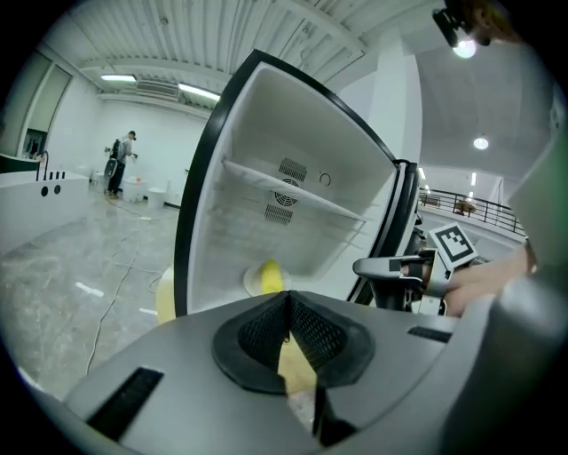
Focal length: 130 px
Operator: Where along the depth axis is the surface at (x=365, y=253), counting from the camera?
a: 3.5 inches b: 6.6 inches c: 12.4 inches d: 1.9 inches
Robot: c
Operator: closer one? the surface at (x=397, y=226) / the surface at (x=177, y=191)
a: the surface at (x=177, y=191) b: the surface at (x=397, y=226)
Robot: b
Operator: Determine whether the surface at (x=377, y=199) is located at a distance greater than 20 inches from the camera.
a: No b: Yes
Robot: a
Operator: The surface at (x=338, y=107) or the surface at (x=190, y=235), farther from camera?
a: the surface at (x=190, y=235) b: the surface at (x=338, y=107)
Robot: b
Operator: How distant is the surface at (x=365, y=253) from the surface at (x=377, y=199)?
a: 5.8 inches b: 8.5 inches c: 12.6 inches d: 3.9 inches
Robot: a
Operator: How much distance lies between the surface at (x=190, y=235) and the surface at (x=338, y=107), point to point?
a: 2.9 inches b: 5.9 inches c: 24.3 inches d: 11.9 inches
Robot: d
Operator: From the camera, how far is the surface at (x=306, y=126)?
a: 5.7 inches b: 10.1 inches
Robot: b
